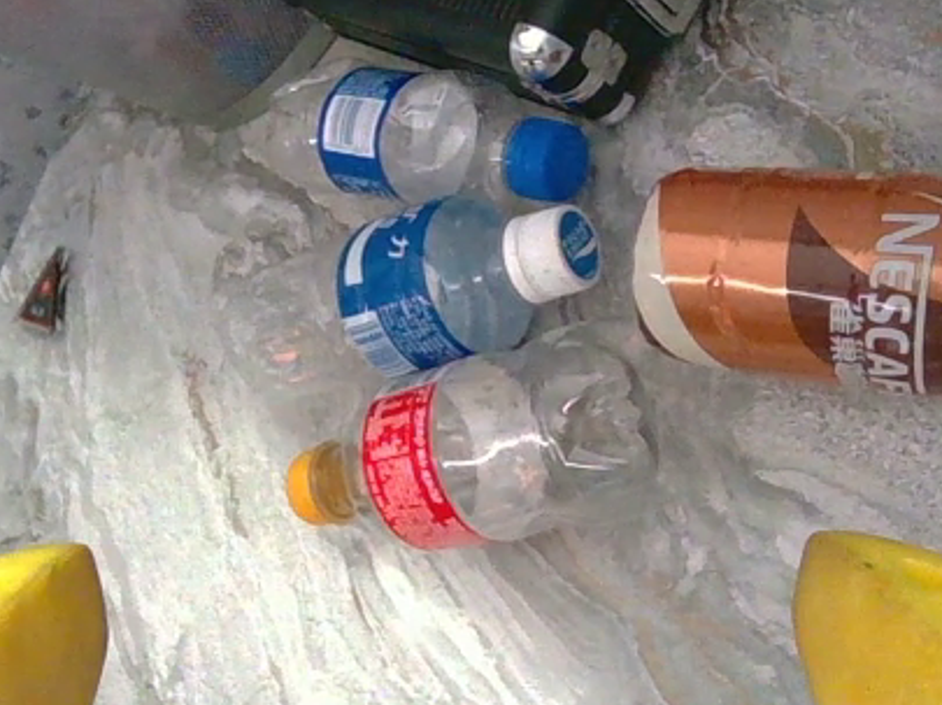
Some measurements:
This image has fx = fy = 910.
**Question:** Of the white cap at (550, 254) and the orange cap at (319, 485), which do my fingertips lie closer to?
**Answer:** The white cap.

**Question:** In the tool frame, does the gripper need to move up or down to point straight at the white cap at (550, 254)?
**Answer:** Down.

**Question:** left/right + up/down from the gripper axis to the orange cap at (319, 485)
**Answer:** Left by 4.6 cm; down by 15.8 cm.

